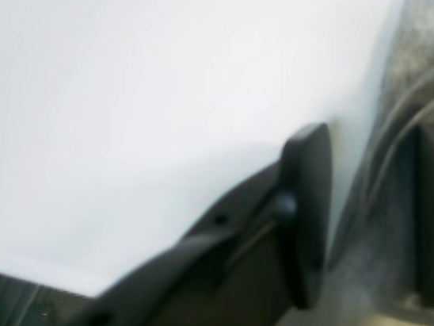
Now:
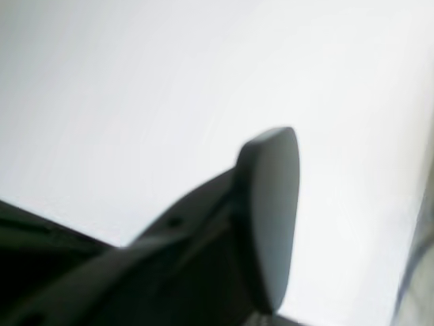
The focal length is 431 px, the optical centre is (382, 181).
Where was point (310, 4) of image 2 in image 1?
out of view
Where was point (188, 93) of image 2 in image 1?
out of view
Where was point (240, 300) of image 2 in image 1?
on the gripper
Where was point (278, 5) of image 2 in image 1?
out of view
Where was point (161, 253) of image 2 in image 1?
on the gripper
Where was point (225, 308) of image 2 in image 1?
on the gripper
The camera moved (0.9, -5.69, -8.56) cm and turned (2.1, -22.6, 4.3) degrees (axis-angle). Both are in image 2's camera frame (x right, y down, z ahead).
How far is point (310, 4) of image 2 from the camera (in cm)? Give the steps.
In image 1: out of view, so can't triangulate
Depth by eye ≈ 24.6 cm
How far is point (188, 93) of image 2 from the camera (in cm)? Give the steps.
In image 1: out of view, so can't triangulate
Depth by eye ≈ 25.3 cm
